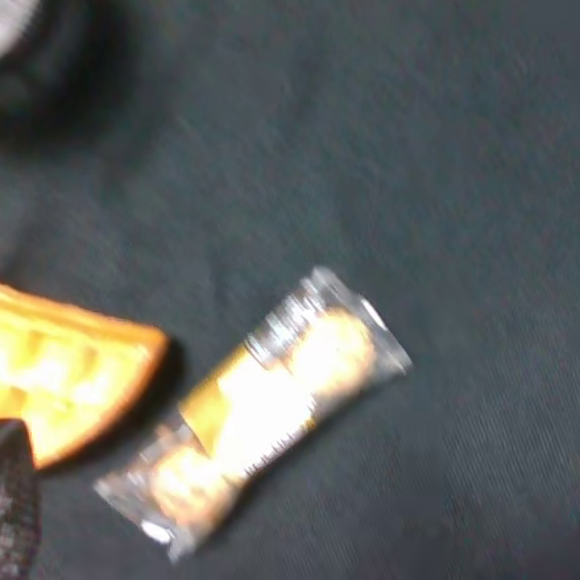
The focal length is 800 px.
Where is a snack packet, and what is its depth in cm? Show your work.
Position in the image: (252, 410)
Endpoints: (145, 532), (372, 308)
Span in pixels = √((372 − 145)² + (532 − 308)²) = 319 px
Physical span ≈ 13.6 cm
Depth = focal length × physical span / span in pixels = 800 × 13.6 / 319 = 34.1 cm
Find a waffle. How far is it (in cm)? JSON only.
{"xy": [27, 365], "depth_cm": 32.1}
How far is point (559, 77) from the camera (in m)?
0.35
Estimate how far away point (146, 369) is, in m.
0.33
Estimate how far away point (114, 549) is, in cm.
36.6
